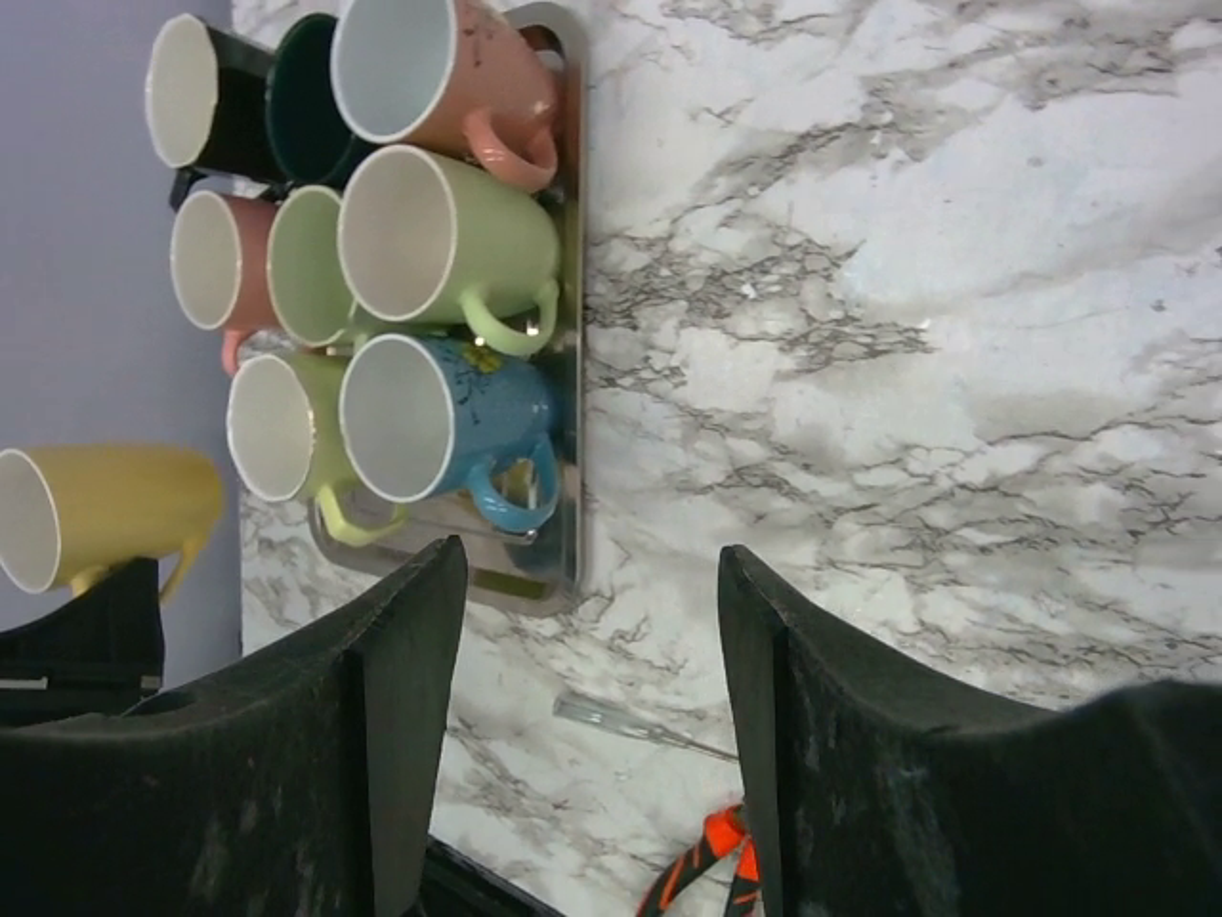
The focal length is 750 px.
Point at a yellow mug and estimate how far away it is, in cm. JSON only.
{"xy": [83, 507], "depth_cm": 39.6}
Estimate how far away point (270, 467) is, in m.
0.431
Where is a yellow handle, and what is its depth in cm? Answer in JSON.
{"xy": [340, 526], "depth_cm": 40.4}
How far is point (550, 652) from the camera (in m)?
0.466
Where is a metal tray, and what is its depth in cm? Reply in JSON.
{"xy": [524, 574], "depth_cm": 47.0}
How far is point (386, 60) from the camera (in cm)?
36.9
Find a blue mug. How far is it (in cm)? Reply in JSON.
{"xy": [409, 411], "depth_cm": 41.2}
